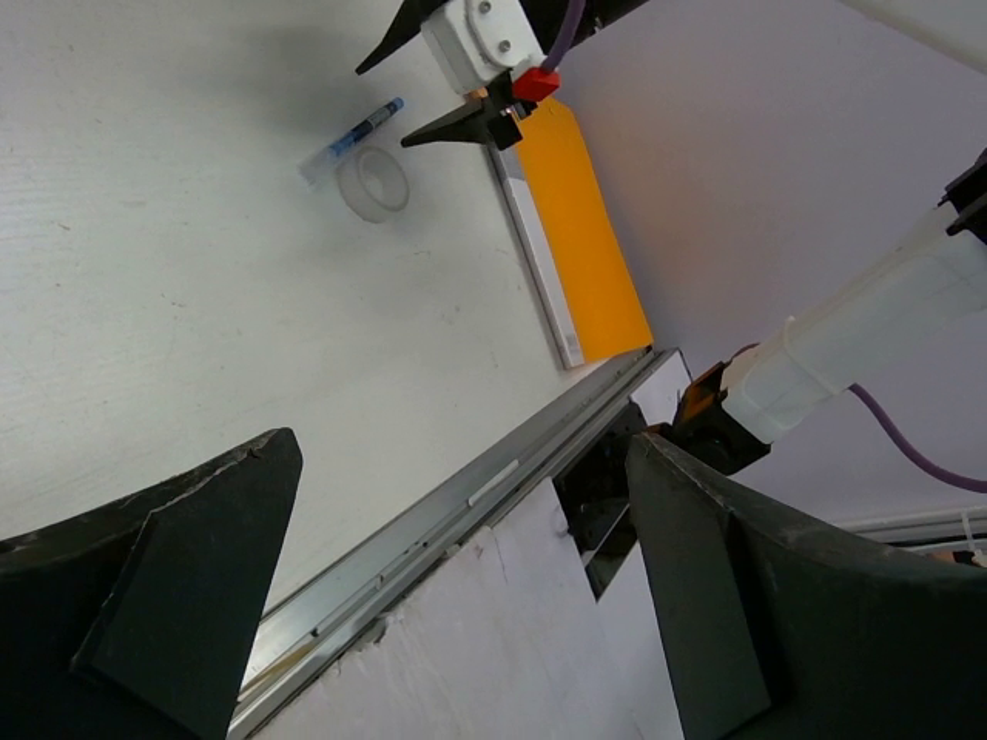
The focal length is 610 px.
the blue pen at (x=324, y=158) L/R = Left.
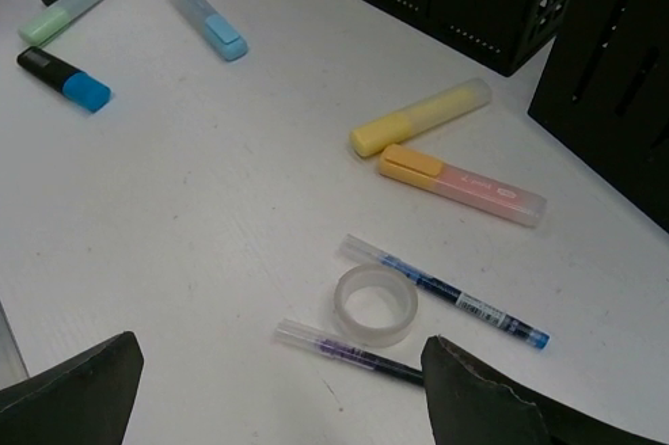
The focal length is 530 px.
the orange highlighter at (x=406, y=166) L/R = Right.
